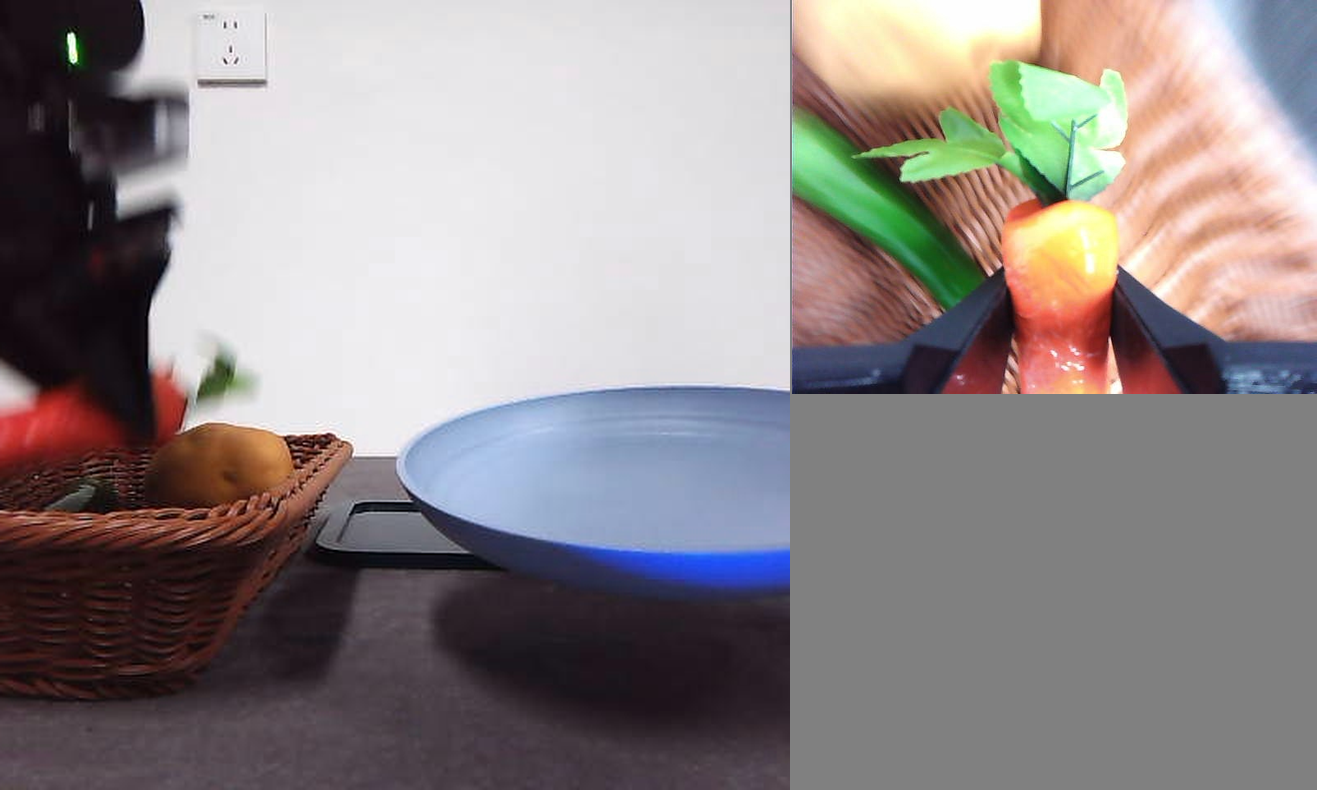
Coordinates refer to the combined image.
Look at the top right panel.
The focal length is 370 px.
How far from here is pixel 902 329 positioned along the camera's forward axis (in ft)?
0.567

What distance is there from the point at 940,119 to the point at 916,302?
0.320 ft

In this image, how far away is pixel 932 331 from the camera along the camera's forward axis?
8.4 cm

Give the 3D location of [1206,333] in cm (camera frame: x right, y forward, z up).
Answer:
(3.2, 8.3, -3.0)

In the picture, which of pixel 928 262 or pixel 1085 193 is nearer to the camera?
pixel 1085 193

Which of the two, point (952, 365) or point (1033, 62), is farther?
point (1033, 62)

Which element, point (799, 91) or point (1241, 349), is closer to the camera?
point (1241, 349)

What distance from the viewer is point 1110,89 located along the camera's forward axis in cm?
11.5

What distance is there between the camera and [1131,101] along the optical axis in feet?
0.549

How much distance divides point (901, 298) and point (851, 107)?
9.2 centimetres

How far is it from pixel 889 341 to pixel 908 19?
0.432 ft

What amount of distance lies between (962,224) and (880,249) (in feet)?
0.136

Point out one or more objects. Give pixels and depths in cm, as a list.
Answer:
- long green vegetable (870, 209): 15.5 cm
- carrot (1060, 272): 9.5 cm

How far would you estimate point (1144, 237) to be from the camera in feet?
0.643

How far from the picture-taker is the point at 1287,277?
0.572 feet

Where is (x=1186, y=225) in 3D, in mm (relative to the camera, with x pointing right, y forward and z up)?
(63, 186, -14)

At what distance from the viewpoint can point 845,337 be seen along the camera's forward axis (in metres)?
0.151

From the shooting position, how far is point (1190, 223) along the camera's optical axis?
0.603ft
